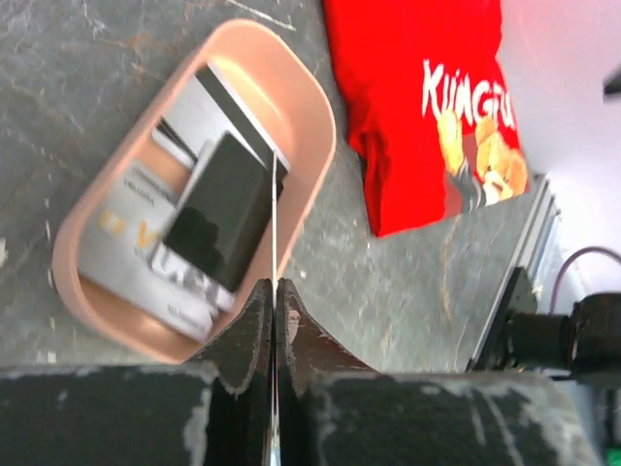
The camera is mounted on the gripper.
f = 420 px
From the lens, pixel (558, 124) is about 64.0 cm away.
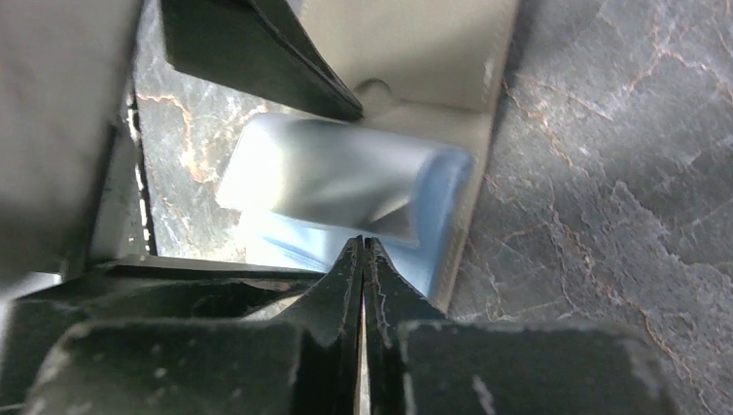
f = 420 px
From the lens, pixel (156, 66) is about 27.5 cm away.
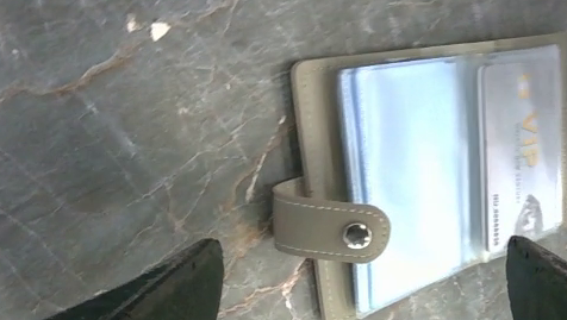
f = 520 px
From the lens, pixel (4, 289) is about 15.7 cm away.
